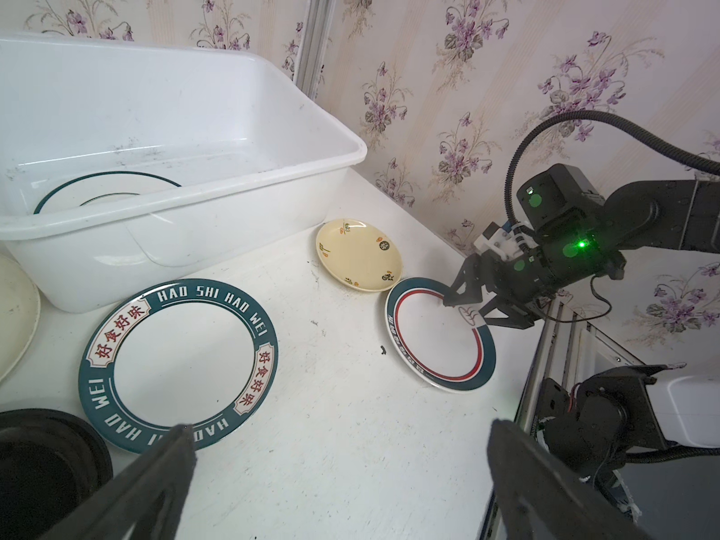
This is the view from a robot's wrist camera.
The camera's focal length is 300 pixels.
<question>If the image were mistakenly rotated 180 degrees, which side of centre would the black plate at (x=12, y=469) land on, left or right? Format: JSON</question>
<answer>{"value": "right"}</answer>
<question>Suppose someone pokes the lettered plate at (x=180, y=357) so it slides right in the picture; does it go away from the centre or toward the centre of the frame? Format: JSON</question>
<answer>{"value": "toward the centre"}</answer>
